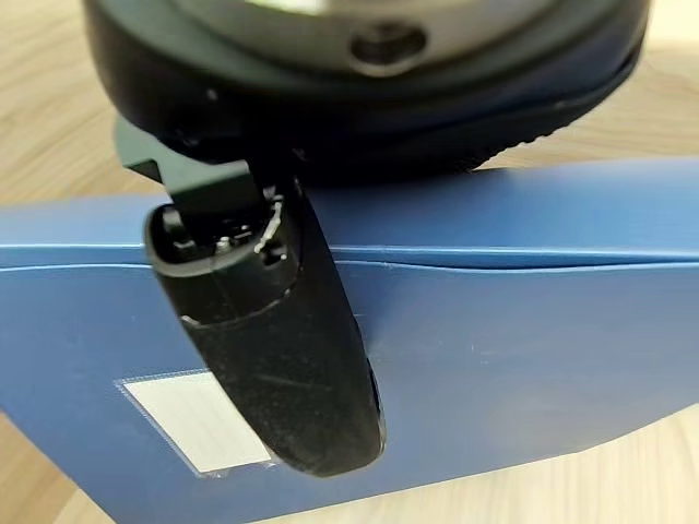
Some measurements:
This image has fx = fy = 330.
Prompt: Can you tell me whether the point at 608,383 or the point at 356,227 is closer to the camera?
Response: the point at 356,227

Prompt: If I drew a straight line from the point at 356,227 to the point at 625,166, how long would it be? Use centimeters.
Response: 8.3 cm

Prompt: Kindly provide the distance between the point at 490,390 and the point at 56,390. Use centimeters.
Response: 15.0 cm

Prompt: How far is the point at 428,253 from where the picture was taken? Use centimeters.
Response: 7.9 cm

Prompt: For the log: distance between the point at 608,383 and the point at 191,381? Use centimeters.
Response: 14.9 cm

